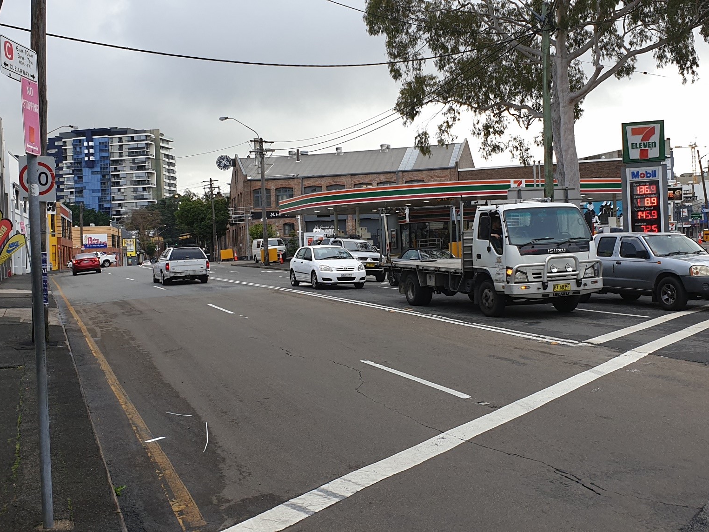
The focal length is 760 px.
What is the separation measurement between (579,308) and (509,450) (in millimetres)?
10913

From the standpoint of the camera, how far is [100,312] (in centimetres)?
2003

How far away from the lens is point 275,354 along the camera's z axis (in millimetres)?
11814

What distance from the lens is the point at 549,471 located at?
19.1ft

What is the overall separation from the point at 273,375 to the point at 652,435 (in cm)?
501

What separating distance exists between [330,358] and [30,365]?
4.40 metres

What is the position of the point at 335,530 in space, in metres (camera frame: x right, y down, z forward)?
(-0.12, 1.68, 4.83)

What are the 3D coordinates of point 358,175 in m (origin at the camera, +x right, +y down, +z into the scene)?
(0.41, -9.25, 77.71)

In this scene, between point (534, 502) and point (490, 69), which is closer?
point (534, 502)

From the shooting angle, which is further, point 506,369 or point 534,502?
point 506,369

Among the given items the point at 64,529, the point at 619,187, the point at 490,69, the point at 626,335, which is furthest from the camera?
the point at 619,187

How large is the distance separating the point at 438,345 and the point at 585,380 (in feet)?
10.9

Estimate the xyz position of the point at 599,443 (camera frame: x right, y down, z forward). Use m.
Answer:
(2.07, 1.50, 6.46)

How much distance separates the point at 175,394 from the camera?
363 inches

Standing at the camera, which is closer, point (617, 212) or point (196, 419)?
point (196, 419)

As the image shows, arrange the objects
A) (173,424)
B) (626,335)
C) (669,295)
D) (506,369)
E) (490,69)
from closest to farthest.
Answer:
(173,424) < (506,369) < (626,335) < (669,295) < (490,69)

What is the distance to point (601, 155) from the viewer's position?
7095cm

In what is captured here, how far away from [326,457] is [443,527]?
1.79 meters

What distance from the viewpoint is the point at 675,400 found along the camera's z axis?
7857mm

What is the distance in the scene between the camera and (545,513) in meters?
4.99

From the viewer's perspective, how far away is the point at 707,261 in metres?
15.3

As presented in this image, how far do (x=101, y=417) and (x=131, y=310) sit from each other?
12.2 meters

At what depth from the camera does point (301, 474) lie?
6.00 metres
